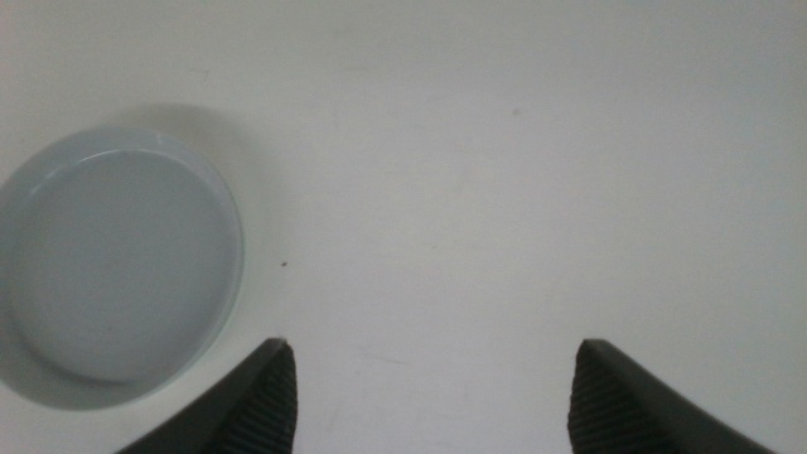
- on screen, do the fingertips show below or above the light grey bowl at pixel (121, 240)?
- Below.
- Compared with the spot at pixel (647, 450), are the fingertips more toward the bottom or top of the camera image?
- Top.
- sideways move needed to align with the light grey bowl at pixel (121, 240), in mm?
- Left 203 mm.
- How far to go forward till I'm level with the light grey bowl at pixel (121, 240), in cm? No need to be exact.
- 27 cm.
